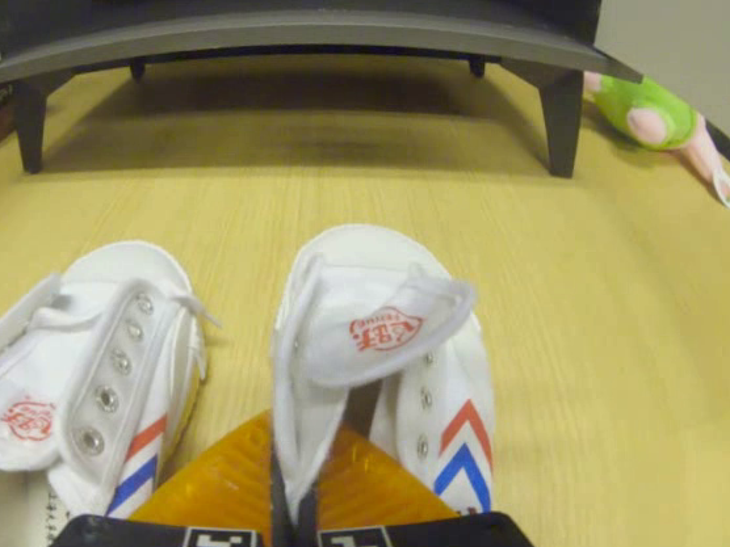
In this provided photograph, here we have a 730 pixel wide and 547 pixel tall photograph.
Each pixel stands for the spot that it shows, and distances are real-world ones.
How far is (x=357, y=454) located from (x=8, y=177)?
39.2cm

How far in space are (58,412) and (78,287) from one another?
84mm

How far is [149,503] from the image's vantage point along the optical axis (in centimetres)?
8.0

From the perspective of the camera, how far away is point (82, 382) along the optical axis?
0.093 m

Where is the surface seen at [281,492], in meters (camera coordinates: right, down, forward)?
(-0.019, 0.065, 0.094)

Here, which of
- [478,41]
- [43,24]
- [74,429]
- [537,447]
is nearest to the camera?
[74,429]

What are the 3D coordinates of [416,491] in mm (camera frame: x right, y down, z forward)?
(16, 65, 97)

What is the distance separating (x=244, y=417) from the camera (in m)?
0.163

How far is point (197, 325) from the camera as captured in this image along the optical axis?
0.539 feet

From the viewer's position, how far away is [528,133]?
35.6 centimetres

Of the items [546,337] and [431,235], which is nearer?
[546,337]

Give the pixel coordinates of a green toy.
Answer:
[655, 117]

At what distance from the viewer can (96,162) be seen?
0.947 feet

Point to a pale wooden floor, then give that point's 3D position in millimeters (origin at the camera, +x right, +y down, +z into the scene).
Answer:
[622,333], at (150, 40, 206)

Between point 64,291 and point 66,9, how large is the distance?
0.360m

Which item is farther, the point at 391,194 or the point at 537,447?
the point at 391,194

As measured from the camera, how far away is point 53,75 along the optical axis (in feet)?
0.730

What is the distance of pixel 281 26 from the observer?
188mm

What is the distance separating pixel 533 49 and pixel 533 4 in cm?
18.5

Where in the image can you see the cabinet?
(296, 19)
